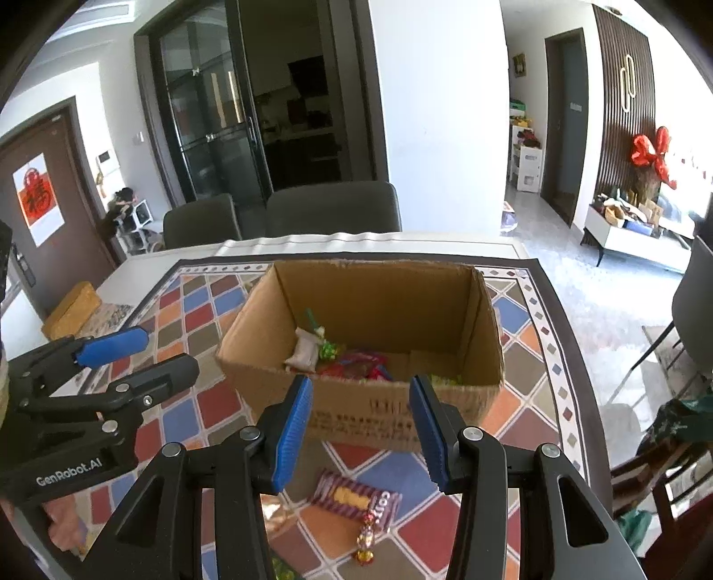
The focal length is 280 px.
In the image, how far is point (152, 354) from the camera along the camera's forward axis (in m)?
0.425

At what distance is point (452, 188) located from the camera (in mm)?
1227

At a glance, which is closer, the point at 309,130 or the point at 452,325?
the point at 452,325

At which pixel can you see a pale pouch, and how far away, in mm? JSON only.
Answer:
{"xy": [305, 350], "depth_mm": 348}

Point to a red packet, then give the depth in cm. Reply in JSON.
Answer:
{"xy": [357, 366], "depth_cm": 34.4}

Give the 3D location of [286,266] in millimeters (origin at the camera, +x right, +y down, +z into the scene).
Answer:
(-84, -47, 304)

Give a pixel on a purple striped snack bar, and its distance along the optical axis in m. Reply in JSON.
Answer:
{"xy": [357, 495], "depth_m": 0.234}

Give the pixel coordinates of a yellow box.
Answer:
[74, 310]

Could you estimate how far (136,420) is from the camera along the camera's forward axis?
84 mm

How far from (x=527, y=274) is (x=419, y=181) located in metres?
0.940

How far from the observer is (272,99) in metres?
2.665

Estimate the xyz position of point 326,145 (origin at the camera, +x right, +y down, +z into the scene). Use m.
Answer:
(-0.401, -1.921, 2.846)

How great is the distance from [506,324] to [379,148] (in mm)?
1104

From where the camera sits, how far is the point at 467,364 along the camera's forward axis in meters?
0.286

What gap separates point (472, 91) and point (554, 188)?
8.114ft

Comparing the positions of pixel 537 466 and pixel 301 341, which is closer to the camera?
pixel 537 466

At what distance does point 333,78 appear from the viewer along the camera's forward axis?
43.63 inches

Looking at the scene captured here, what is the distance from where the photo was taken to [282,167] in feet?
10.092

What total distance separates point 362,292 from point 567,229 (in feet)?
9.046

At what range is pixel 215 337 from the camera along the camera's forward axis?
44.5 cm

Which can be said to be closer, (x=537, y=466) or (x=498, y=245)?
(x=537, y=466)

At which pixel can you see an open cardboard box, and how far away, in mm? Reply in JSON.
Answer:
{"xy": [357, 415], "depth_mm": 211}
